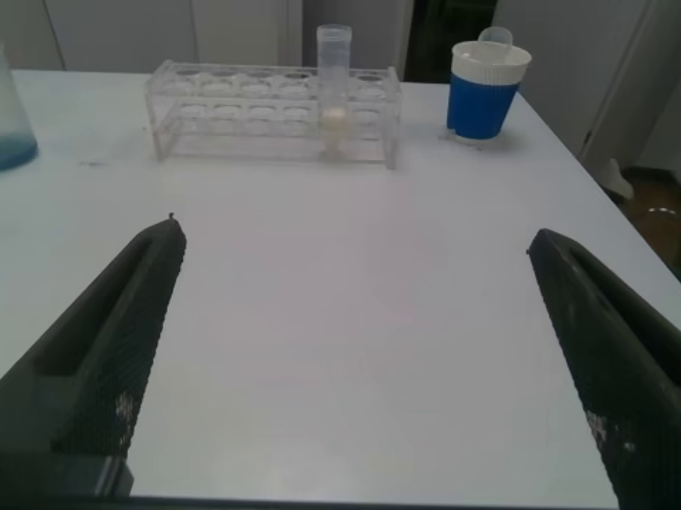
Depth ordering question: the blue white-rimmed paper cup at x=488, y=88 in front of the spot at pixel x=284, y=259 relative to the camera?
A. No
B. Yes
A
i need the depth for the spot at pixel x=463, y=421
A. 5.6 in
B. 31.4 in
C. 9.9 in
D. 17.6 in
C
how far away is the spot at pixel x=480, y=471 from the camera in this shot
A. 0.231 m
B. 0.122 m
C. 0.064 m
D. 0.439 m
A
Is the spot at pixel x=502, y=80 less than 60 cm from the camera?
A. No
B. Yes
B
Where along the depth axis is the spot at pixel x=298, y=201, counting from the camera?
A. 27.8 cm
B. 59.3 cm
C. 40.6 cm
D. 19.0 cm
C
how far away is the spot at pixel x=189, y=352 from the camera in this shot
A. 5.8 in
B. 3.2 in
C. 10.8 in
C
